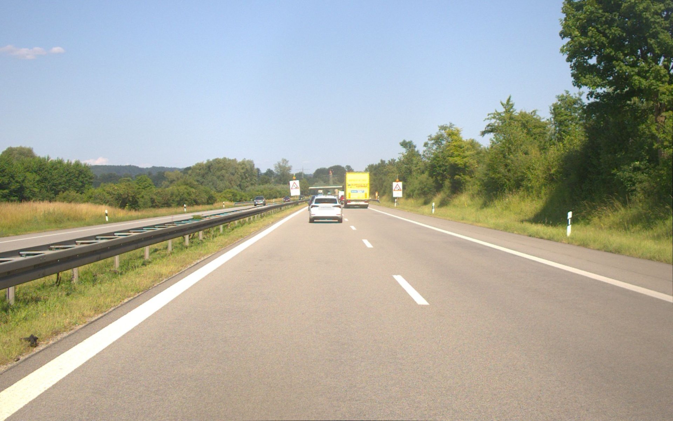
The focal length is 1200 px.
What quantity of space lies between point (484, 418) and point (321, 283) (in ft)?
38.7

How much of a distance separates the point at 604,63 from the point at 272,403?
4099cm

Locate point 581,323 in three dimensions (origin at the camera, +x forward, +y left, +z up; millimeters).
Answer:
(14020, -2885, -1363)

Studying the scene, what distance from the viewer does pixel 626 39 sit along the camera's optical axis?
46.1 meters

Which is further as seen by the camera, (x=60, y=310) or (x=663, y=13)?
(x=663, y=13)

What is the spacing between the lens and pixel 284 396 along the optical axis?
8.89 metres

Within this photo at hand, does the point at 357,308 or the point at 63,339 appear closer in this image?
the point at 63,339

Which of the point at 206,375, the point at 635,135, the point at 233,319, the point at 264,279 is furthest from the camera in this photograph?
the point at 635,135

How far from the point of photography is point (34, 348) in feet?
37.8

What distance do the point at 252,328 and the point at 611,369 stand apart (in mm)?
4403

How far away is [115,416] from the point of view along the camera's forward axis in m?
8.12

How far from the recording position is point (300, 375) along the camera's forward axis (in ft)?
32.8

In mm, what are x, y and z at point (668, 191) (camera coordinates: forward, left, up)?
(43984, -12235, 533)

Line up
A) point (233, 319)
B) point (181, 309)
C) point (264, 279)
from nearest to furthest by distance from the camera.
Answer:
point (233, 319) < point (181, 309) < point (264, 279)

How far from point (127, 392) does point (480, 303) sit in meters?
8.18

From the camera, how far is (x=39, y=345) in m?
11.8

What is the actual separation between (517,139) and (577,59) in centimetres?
3211

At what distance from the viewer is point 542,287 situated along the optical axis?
19.4 m

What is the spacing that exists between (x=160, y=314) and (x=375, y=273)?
8.17 meters

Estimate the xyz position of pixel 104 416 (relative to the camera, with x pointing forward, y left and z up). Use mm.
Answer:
(8071, 1542, -1403)

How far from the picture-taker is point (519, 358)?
11086 mm

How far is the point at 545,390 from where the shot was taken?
929 centimetres

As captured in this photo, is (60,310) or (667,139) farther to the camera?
(667,139)
